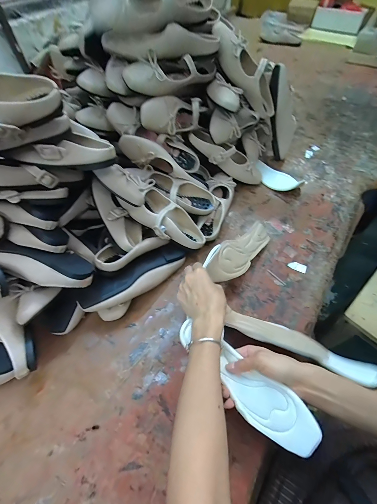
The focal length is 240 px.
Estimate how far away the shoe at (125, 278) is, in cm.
50.3
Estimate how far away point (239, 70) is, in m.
0.556
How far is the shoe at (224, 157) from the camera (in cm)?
66.0
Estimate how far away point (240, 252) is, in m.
0.526
